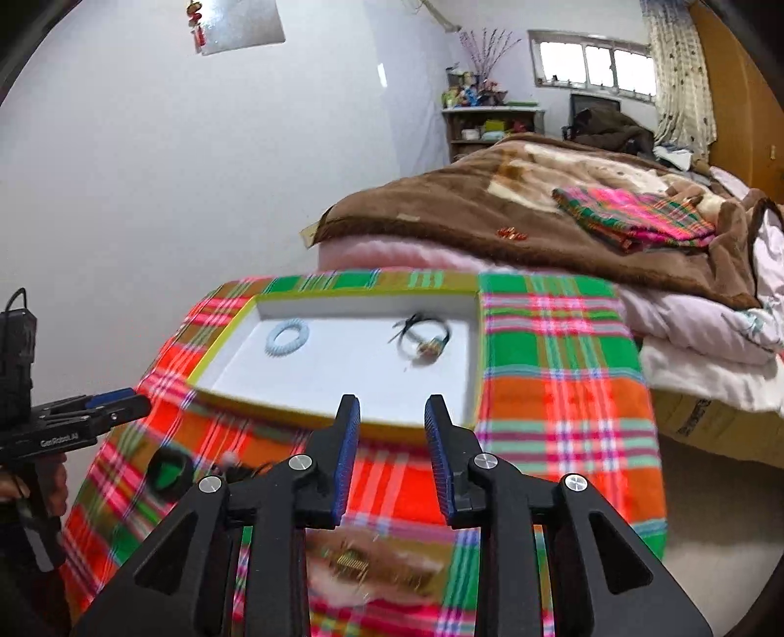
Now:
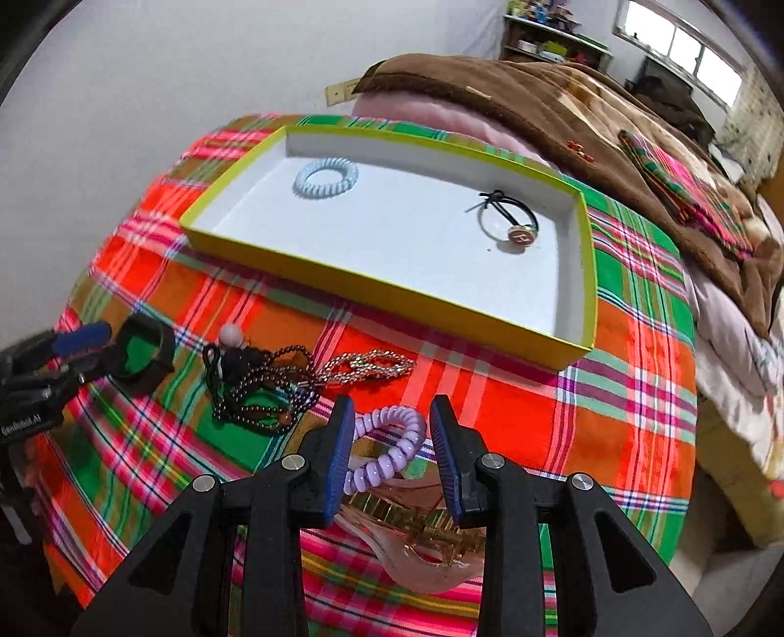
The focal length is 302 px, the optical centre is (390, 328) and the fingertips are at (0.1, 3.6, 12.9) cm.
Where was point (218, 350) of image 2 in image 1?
[221, 469]
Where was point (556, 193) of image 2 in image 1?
[462, 299]
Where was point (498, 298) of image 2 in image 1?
[411, 407]
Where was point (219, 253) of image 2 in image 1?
[219, 403]
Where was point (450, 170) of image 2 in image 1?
[376, 310]
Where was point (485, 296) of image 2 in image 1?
[400, 408]
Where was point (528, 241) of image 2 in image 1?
[436, 352]
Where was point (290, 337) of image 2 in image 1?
[269, 457]
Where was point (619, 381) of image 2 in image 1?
[537, 440]
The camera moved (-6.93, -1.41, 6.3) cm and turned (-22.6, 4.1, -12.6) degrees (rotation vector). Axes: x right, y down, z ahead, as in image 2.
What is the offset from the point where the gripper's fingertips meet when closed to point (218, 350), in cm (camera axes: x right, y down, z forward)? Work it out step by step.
Match in image 1: (221, 469)
Lens distortion: too large to triangulate
Estimated depth ≈ 14.4 cm
Right of the camera ≈ -9.2 cm
Down from the camera ≈ 1.2 cm
Offset = (right, down, depth) − fingertips = (-9.2, 1.2, 14.4) − (0.1, 3.6, 12.9) = (-9.3, -2.4, 1.5) cm
Between the fingers? no
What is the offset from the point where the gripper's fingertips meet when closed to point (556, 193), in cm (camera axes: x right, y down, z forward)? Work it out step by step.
Match in image 1: (462, 299)
Lens distortion: too large to triangulate
Estimated depth ≈ 20.2 cm
Right of the camera ≈ 13.6 cm
Down from the camera ≈ -11.0 cm
Offset = (right, down, depth) − fingertips = (13.6, -11.0, 20.2) − (0.1, 3.6, 12.9) = (13.5, -14.6, 7.3) cm
Between the fingers? no
